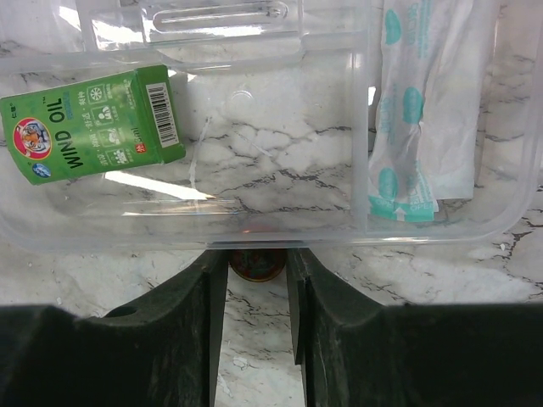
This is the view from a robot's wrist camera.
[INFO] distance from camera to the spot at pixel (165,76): 12.1 centimetres
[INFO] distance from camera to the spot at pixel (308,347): 8.9 centimetres
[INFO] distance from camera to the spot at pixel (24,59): 13.7 centimetres
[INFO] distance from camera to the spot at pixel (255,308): 16.3 centimetres
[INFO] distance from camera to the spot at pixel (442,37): 12.3 centimetres
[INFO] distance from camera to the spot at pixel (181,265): 15.9 centimetres
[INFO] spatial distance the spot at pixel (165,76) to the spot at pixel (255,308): 11.0 centimetres
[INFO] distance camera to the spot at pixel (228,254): 14.9 centimetres
